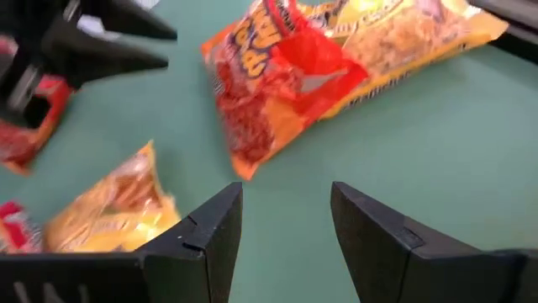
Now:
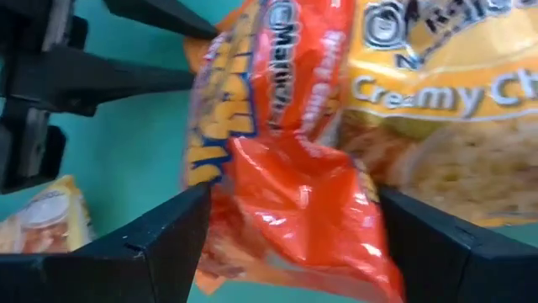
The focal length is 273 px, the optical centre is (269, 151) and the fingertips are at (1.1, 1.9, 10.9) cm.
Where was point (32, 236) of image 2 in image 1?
[124, 183]
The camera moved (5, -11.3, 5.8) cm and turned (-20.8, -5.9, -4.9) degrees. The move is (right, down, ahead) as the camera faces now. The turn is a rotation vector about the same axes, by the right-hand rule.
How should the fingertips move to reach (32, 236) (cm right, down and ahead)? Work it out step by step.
Same point in image 1: (124, 183)
Lens distortion: small
Corrected for the turn = (124, 183) rotated by (20.8, 5.9, 4.9) degrees = (157, 72)
Parallax in y = 72 - 236 = -164 px
Pixels from centre = 72 - 151 = -79 px
Depth = (focal length * move down - pixels from centre * move ahead) / parallax = (273 * (-11.3) - (-79) * 5.8) / (-164) = (-3084.9 - (-458.2)) / (-164) = -2626.7 / (-164) = 16.0 cm
Right of the camera ≈ -14.1 cm
Down from the camera ≈ 5.1 cm
Offset = (right, down, depth) - fingertips = (-14.1, 5.1, 16.0) - (1.1, 1.9, 10.9) = (-15.2, 3.2, 5.1) cm
Would closing now pinch that exact spot? no
